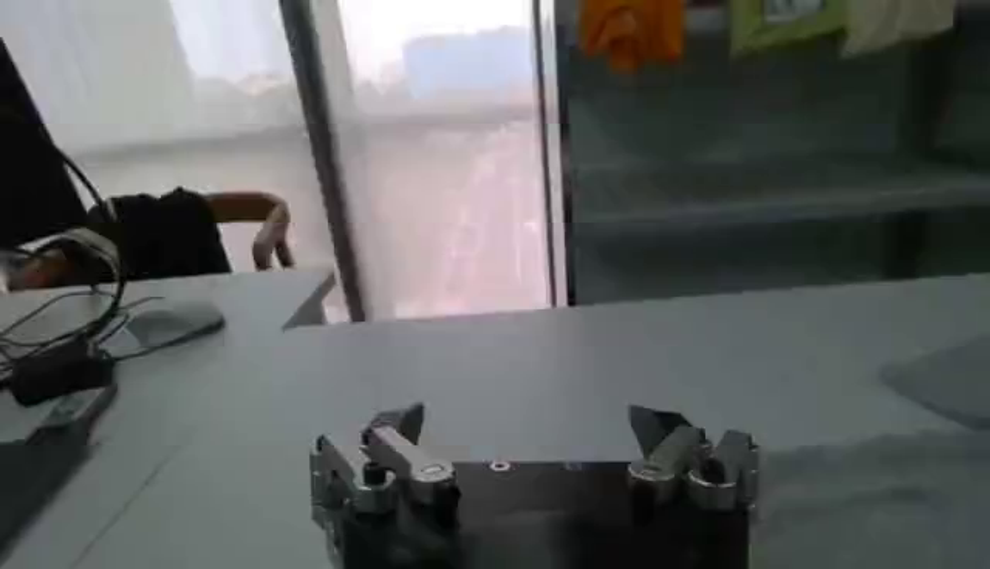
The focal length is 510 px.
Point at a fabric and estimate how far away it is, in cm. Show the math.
Pixel: (771, 22)
Edge pixels: (732, 27), (843, 27)
Size in the image = 843 - 732 = 111 px
Real size: about 18.7 cm
Distance from the camera = focal length * real size / size in the image = 510 * 18.7 / 111 = 85.9 cm
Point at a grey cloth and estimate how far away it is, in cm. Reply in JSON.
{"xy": [871, 504], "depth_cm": 27.9}
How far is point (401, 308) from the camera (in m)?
1.812
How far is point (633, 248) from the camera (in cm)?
141.8
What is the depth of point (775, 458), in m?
0.317
